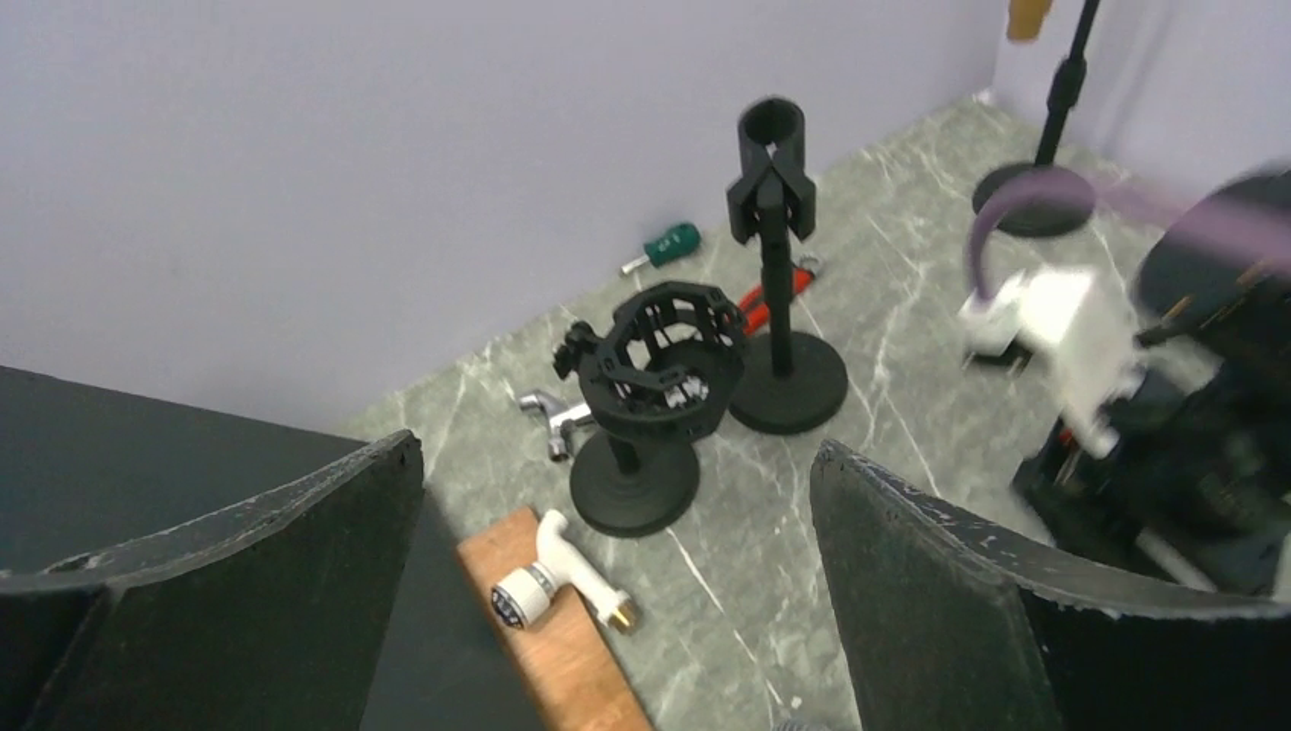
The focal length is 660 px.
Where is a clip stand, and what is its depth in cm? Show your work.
Location: (790, 392)
Edges: (785, 99), (789, 433)
Span in pixels = √((789 - 785)² + (433 - 99)²) = 334 px
Physical span ≈ 26.0 cm
Depth = focal length × physical span / span in pixels = 660 × 26.0 / 334 = 51.4 cm
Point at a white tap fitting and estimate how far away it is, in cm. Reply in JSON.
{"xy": [522, 594], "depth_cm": 46.1}
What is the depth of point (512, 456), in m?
0.601
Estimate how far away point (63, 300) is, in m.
0.493
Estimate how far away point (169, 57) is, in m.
0.434
